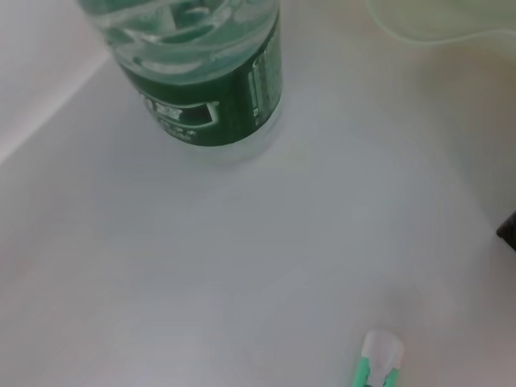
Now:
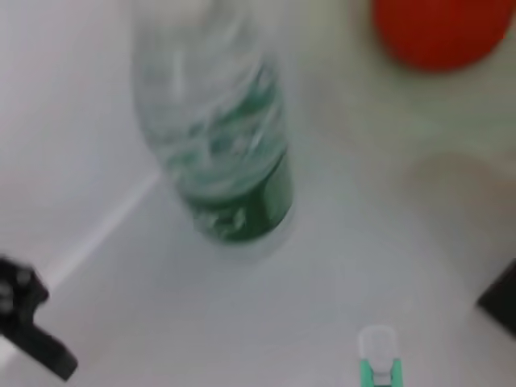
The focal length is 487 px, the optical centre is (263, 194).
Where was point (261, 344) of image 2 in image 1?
[233, 269]
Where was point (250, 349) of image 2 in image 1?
[219, 274]
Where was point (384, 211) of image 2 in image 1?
[393, 115]
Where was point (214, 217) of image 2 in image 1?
[176, 109]
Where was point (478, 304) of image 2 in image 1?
[497, 235]
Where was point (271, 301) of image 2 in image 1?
[247, 220]
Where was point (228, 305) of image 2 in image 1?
[194, 221]
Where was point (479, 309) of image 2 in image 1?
[498, 239]
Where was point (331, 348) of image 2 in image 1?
[317, 278]
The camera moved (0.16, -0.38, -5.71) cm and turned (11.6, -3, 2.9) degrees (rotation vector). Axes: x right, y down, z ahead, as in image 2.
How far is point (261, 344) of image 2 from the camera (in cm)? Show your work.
Match in image 1: (233, 269)
Lens distortion: small
With the camera's turn undone = (233, 269) rotated by (-11.6, 3, -2.9) degrees = (264, 375)
Shift in y = 375 - 344 = 31 px
Pixels from centre = 375 - 194 = 181 px
Depth = (focal length * move down - pixels from centre * move ahead) / shift = (487 * (-0.38) - 181 * (-5.71)) / 31 = (-185.06 - (-1033.51)) / 31 = 848.45 / 31 = 27.4 cm
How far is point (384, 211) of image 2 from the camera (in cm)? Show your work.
Match in image 1: (393, 115)
Lens distortion: small
With the camera's turn undone = (393, 115) rotated by (-11.6, 3, -2.9) degrees = (417, 207)
Shift in x = 417 - 384 = 33 px
Pixels from centre = 417 - 263 = 154 px
Depth = (focal length * move right - pixels from centre * move ahead) / shift = (487 * 0.16 - 154 * (-5.71)) / 33 = (77.92 - (-879.34)) / 33 = 957.26 / 33 = 29.0 cm
